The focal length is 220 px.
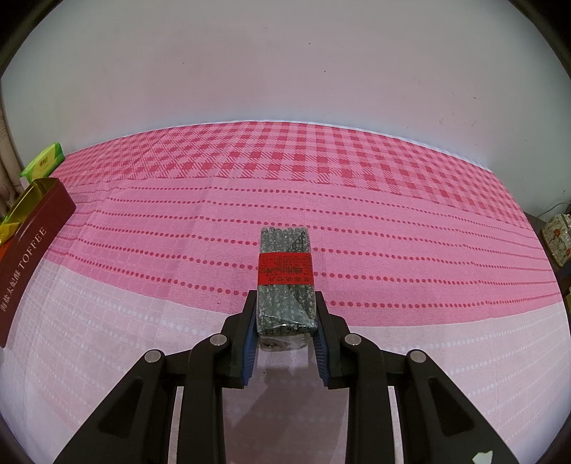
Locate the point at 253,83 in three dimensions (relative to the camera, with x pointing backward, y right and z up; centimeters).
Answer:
(-26.9, -4.7, 24.2)

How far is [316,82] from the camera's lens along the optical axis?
0.260m

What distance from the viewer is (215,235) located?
0.162 m

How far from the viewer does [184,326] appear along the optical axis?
11.7 cm

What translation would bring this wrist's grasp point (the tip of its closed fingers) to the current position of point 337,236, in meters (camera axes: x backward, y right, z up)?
(-0.034, 0.039, 0.041)

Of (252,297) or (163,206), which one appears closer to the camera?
(252,297)

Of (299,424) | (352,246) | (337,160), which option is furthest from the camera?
(337,160)

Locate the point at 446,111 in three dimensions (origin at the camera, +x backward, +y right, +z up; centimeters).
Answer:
(-24.3, 27.3, 22.0)

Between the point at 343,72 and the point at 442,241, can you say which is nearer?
the point at 442,241

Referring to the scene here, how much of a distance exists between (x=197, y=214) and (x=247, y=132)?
0.569ft

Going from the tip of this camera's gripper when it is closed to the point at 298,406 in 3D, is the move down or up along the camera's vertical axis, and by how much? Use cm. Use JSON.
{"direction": "down", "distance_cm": 4.8}

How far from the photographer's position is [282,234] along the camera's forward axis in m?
0.118

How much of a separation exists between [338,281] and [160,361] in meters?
0.112

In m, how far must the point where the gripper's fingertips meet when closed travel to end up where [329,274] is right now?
0.035

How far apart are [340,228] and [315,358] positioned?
0.099 metres

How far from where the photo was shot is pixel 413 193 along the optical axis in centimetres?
20.3

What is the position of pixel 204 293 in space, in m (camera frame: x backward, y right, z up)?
(-0.132, -0.051, -0.033)

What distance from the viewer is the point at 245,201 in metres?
0.188

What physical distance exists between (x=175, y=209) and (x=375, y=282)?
0.576 feet

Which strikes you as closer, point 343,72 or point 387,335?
point 387,335

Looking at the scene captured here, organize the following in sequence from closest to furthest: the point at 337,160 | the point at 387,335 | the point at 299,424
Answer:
the point at 299,424, the point at 387,335, the point at 337,160

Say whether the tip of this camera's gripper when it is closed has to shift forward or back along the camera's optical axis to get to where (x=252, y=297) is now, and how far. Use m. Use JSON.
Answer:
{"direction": "back", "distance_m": 0.023}

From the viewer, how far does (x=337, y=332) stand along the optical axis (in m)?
0.085

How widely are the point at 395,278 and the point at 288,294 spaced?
88 millimetres

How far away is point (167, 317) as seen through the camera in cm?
12.0

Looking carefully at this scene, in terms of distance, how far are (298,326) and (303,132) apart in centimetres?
27.6

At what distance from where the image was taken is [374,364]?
0.063 meters
